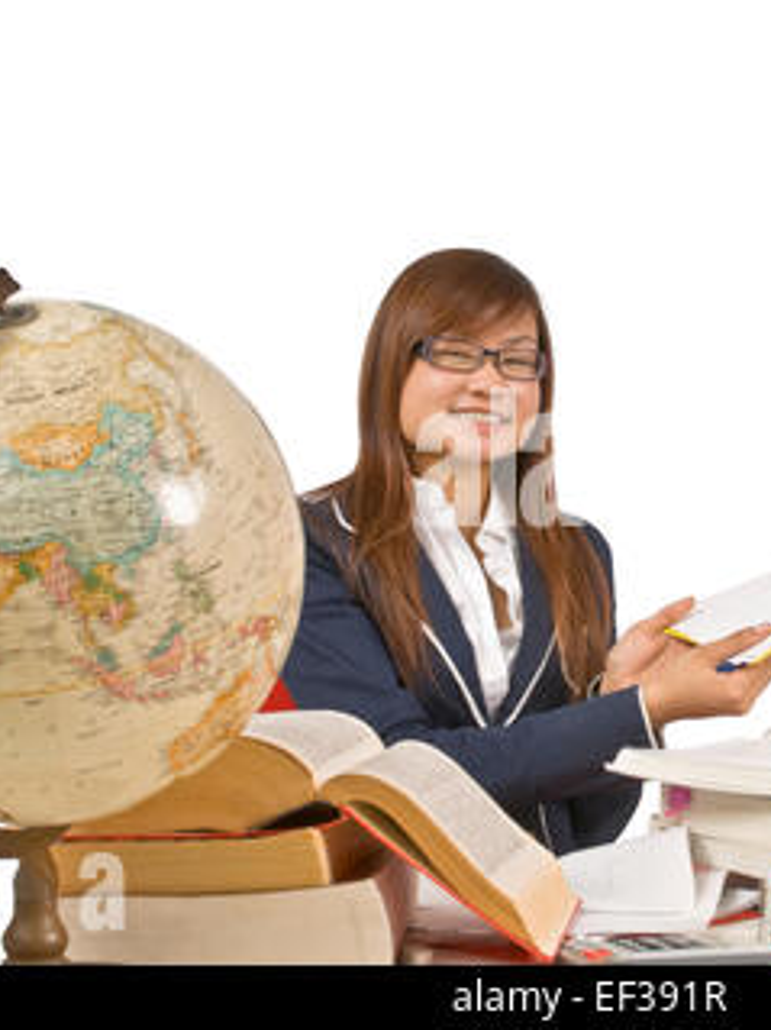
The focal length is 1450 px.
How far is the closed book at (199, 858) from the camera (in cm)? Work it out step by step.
Edge pixels: (57, 881), (377, 841)
True span: about 28.4 cm
Span in the image = sqrt((377 - 57)^2 + (881 - 841)^2) = 322 px
Depth = focal length * true span / span in the image = 1450 * 28.4 / 322 = 127.9 cm
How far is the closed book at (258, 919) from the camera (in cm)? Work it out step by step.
Edge pixels: (60, 913), (409, 913)
True span: about 30.4 cm
Span in the image = 409 - 60 = 349 px
Depth = focal length * true span / span in the image = 1450 * 30.4 / 349 = 126.3 cm
